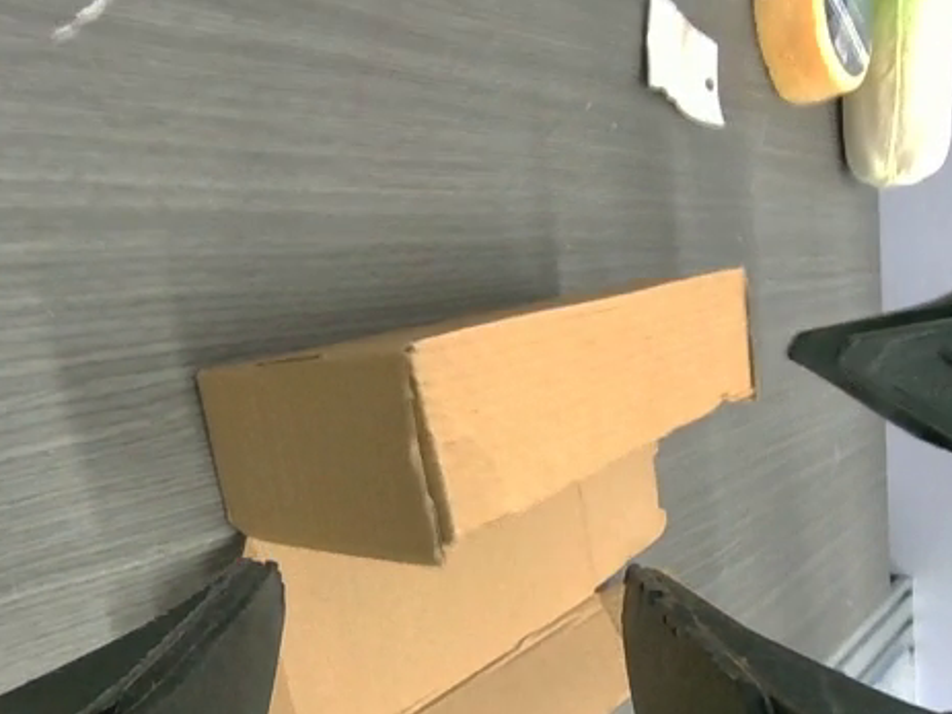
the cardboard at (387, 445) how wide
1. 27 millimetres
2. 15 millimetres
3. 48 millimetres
3
